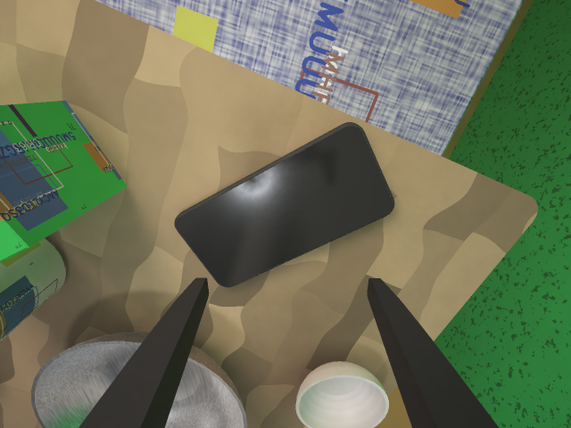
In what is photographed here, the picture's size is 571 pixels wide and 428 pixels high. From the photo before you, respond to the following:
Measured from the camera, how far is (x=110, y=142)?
219 mm

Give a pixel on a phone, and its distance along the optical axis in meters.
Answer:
[288, 207], 0.228 meters

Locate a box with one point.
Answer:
[47,173]

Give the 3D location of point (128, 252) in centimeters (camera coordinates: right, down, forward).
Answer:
(-13.4, 3.3, 25.6)

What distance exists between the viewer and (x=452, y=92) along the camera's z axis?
202 millimetres

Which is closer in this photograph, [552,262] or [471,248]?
[471,248]

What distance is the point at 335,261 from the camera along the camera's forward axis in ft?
0.84

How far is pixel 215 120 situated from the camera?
212 millimetres

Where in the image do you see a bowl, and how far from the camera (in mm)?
[341, 398], 316 mm

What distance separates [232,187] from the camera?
223 mm

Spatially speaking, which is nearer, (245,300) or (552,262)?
(245,300)

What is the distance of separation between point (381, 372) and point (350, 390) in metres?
0.04

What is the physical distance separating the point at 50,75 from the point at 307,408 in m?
0.35

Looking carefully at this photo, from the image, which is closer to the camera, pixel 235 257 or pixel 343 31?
pixel 343 31

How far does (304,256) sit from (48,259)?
207mm

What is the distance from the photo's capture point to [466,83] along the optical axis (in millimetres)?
200

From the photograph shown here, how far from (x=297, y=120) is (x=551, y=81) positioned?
0.64 meters

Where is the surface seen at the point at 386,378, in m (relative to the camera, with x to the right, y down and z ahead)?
(0.105, 0.170, 0.311)

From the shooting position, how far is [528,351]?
0.47 m

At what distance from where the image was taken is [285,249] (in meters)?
0.24
